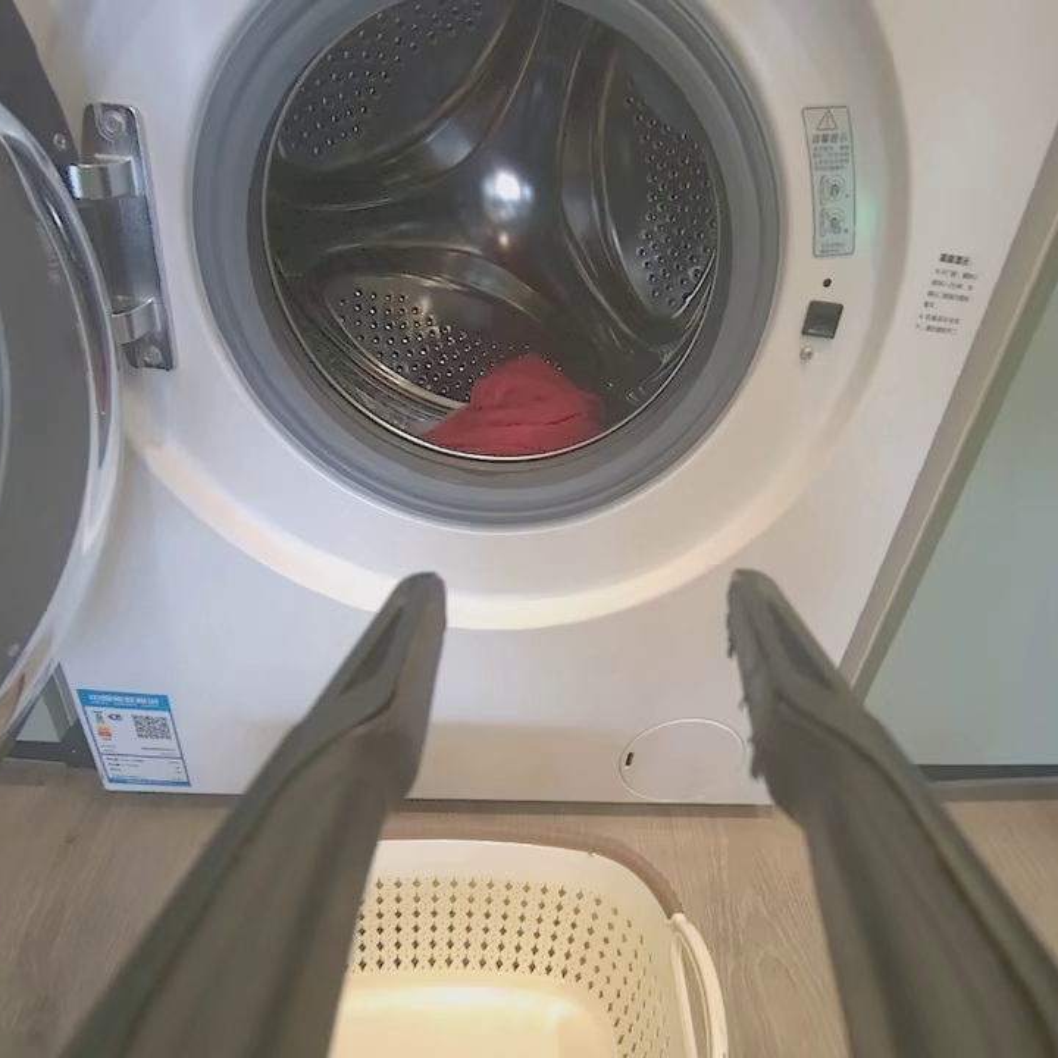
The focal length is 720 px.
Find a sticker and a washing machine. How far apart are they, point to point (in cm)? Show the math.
Sticker: pixel (829, 122), depth ≈ 38.8 cm
Washing machine: pixel (783, 203), depth ≈ 41.1 cm
Gap across the image ≈ 4.1 cm
Depth gap = 41.1 − 38.8 = 2.3 cm
Straight-line distance = √(gap across the image² + depth gap²) = √(4.1² + 2.3²) = 4.7 cm
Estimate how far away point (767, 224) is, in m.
0.413
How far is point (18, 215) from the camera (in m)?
0.247
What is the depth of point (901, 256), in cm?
41.4
